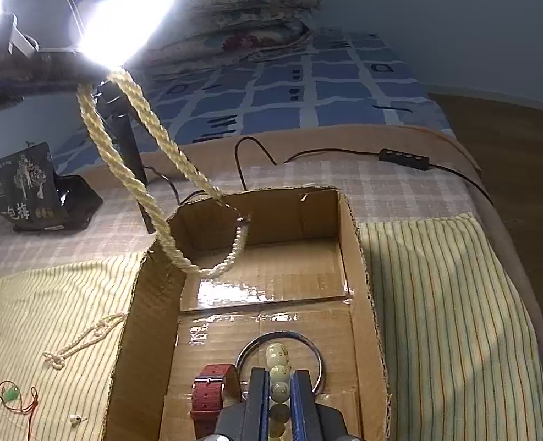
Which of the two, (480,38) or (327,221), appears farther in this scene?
(480,38)

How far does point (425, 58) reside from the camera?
138.4cm

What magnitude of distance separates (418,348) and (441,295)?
5.7 cm

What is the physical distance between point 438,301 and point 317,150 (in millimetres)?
288

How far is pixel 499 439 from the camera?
16.5cm

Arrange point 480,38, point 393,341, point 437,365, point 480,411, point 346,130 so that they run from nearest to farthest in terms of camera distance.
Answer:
point 480,411
point 437,365
point 393,341
point 346,130
point 480,38

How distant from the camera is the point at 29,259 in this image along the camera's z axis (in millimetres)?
435

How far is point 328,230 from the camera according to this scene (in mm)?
334

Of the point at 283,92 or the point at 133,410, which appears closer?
the point at 133,410

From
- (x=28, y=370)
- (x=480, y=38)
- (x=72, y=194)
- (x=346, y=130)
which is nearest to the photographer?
(x=28, y=370)

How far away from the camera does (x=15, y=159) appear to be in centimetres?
42.2

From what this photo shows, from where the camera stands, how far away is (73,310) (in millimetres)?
335

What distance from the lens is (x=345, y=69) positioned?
86.4 centimetres

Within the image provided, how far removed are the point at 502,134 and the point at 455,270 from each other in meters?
1.250

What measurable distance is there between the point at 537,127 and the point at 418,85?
1.018 m

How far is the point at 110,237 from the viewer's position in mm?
427

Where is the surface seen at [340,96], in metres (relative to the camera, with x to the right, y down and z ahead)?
(0.147, -0.277, 0.699)

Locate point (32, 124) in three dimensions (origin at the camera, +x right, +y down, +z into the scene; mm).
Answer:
(-674, -315, 774)

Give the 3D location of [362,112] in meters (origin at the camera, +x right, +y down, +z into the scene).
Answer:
(0.171, -0.211, 0.611)

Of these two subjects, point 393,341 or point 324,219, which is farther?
point 324,219

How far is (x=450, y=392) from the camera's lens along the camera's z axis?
202 millimetres

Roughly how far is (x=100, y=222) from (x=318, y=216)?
0.330 metres

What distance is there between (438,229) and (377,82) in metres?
0.563
